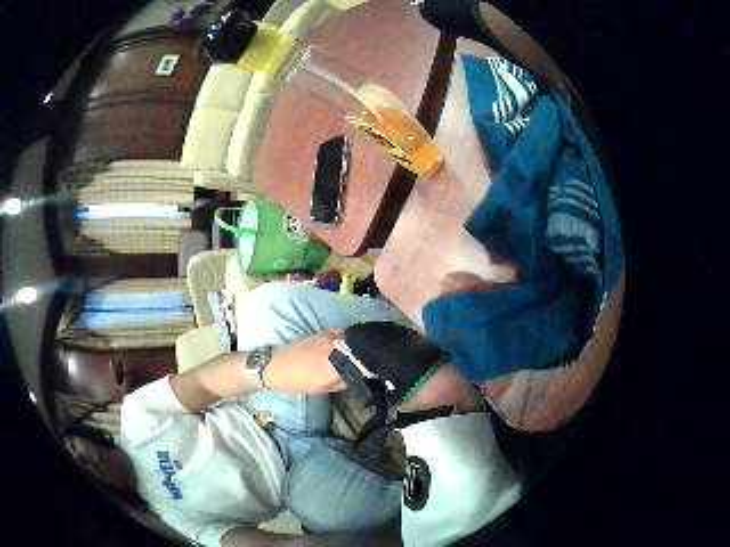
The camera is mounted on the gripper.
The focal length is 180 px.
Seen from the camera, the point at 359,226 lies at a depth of 25 centimetres.
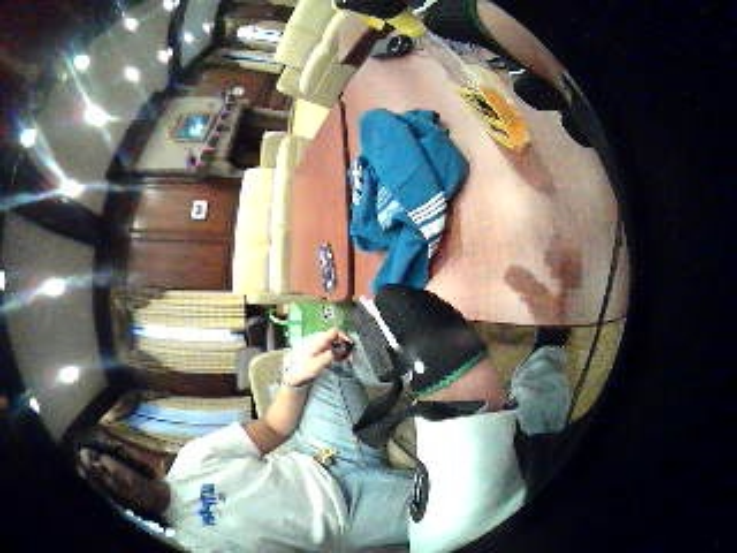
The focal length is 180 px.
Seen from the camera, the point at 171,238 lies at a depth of 246 centimetres.
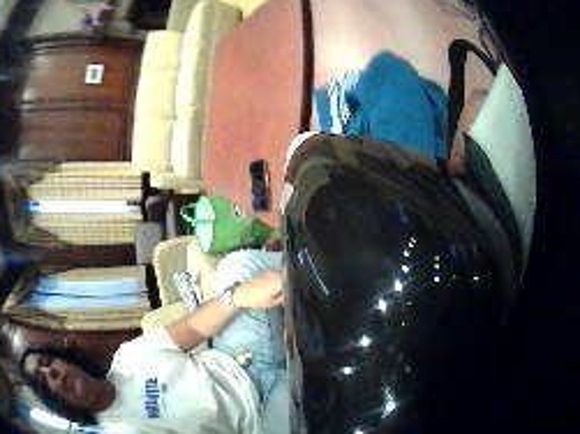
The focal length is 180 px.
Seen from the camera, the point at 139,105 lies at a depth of 100 centimetres.
